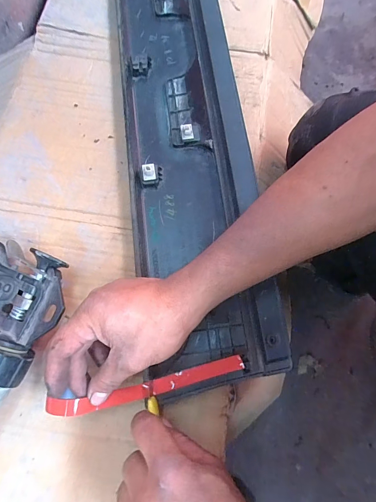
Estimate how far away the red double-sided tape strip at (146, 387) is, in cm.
28.6
